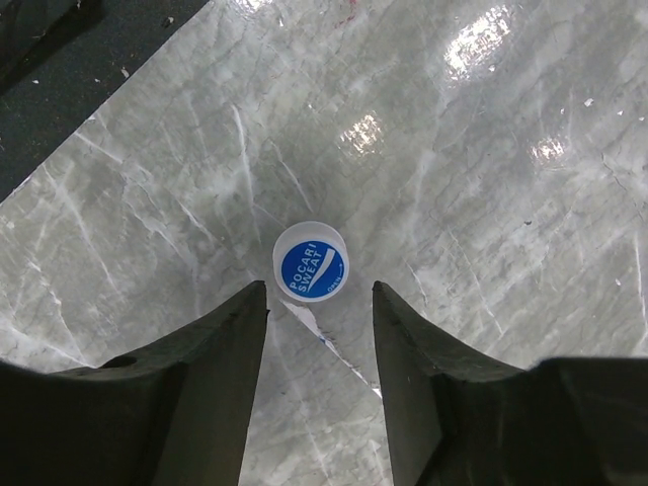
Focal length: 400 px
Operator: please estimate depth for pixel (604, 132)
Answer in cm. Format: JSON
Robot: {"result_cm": 16.4}
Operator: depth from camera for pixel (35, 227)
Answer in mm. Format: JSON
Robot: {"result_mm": 152}
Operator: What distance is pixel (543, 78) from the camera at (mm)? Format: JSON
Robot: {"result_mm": 154}
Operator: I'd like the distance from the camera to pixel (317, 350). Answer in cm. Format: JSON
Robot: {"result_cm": 18.6}
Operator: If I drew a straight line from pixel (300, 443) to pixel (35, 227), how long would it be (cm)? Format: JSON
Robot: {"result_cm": 15.7}
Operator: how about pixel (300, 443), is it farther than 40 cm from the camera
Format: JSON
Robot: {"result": false}
